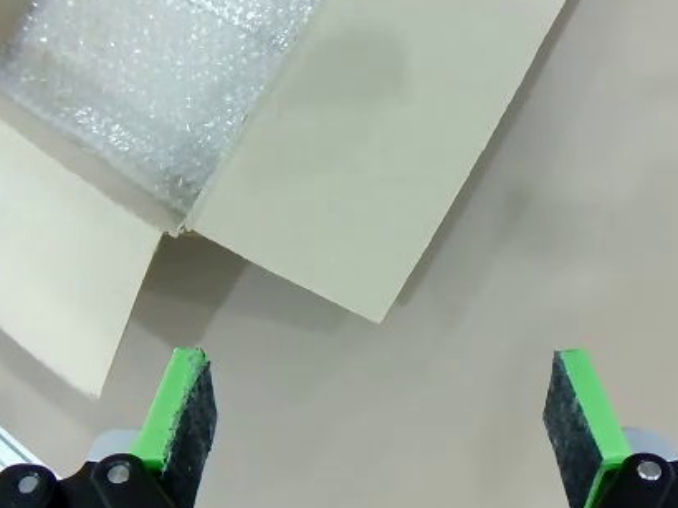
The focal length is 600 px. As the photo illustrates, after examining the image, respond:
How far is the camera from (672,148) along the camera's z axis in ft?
1.203

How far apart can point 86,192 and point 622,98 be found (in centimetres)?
35.0

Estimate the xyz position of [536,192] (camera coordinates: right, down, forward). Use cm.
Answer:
(13.1, -4.0, 37.9)

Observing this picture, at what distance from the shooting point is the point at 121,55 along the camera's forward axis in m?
0.406

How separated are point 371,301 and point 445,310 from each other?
83mm

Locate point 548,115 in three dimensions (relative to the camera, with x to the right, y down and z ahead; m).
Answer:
(0.141, -0.093, 0.378)

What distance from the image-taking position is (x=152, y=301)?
411mm

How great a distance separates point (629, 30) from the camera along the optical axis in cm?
37.1

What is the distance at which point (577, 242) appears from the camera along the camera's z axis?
14.76 inches

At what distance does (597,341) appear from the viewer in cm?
37.2

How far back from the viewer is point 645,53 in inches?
14.53

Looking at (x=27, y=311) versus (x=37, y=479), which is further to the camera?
(x=27, y=311)

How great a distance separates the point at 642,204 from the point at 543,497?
215mm

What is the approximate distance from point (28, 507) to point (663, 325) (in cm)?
39.4

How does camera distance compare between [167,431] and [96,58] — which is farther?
[96,58]

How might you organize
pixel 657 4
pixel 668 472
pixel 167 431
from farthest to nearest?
pixel 657 4 → pixel 167 431 → pixel 668 472

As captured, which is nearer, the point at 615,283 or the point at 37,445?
the point at 615,283

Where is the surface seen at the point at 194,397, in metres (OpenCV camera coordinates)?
(-0.032, 0.032, 0.126)

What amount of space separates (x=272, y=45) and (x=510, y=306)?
0.239 meters

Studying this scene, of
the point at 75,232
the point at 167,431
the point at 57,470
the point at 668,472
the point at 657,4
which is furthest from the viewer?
the point at 57,470

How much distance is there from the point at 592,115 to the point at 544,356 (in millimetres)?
168

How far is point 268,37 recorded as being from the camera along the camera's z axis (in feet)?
1.288

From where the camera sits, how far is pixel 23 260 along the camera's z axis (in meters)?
0.329
